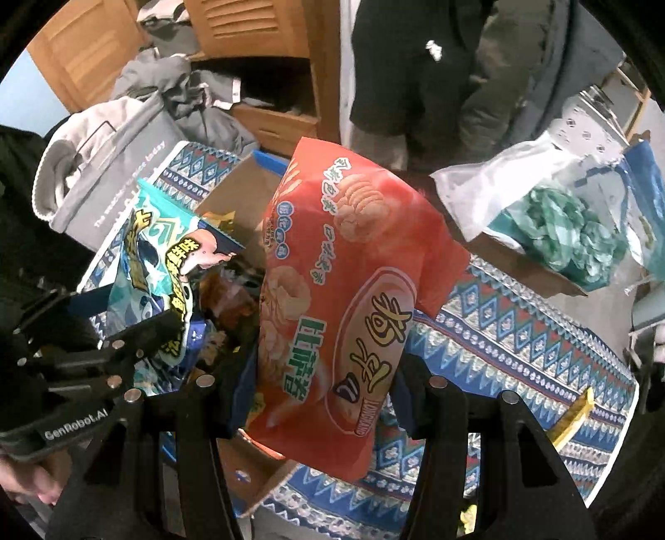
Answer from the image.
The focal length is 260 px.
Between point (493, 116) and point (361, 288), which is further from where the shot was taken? Point (493, 116).
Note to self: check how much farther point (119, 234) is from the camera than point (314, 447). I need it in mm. 280 mm.
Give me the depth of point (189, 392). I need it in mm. 69 mm.
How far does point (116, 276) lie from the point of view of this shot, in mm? 141 mm.
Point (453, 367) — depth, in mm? 256 mm.
